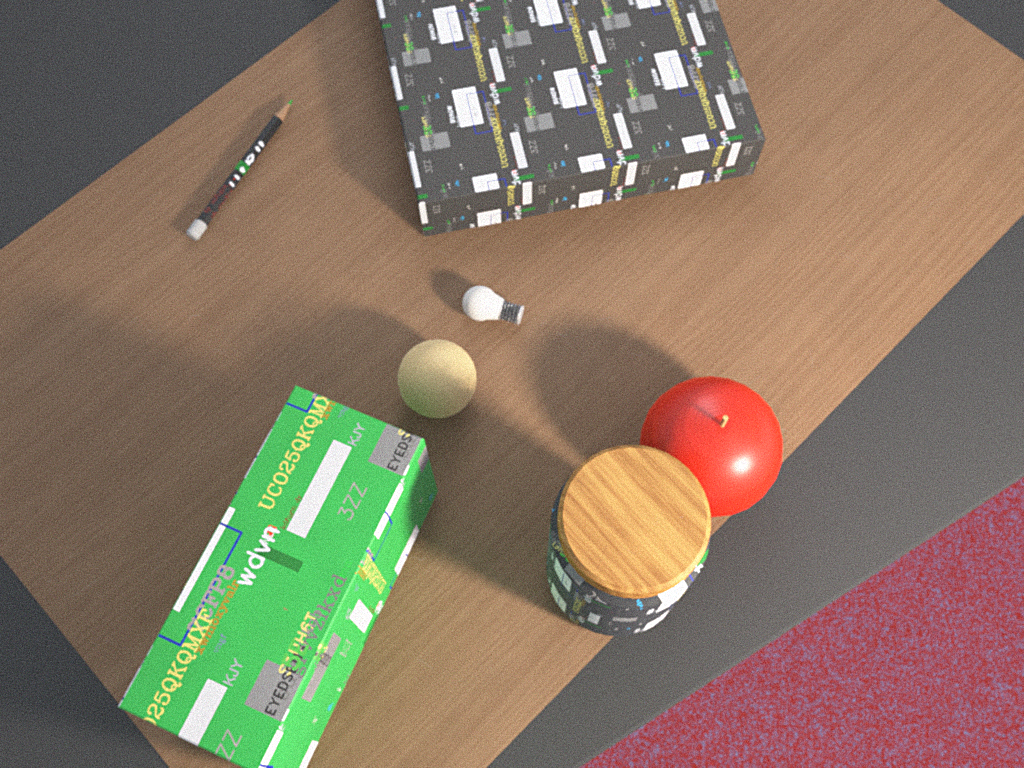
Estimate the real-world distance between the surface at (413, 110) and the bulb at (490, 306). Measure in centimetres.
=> Around 12.9 centimetres
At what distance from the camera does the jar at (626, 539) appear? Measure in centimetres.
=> Around 44.0 centimetres
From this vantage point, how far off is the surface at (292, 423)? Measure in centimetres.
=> Around 48.3 centimetres
